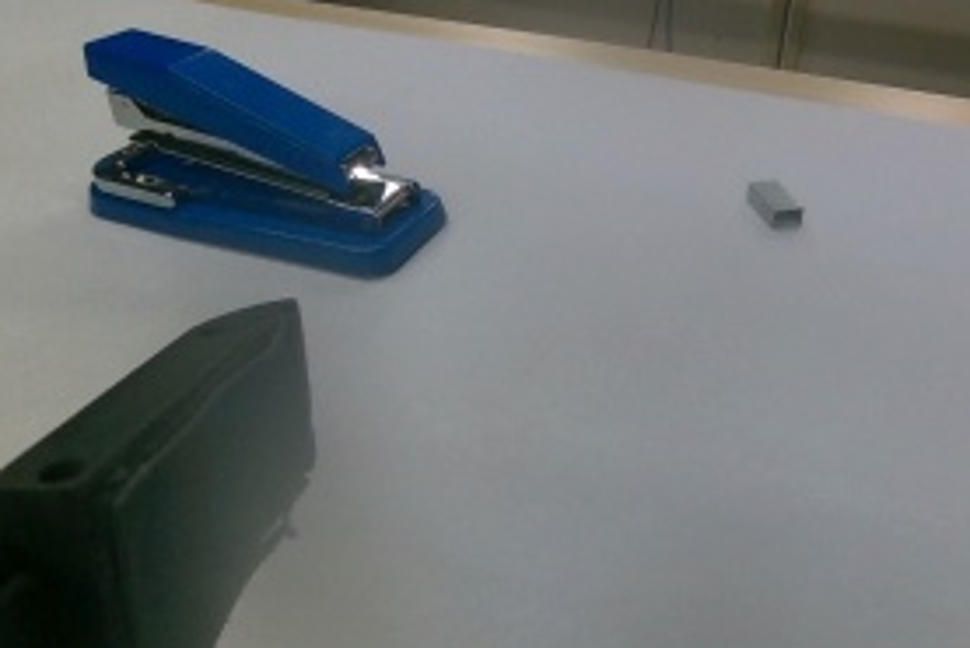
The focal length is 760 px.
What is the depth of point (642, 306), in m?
0.250
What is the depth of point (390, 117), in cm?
36.8
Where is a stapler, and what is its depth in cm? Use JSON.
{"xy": [246, 173], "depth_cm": 27.3}
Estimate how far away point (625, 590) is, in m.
0.166
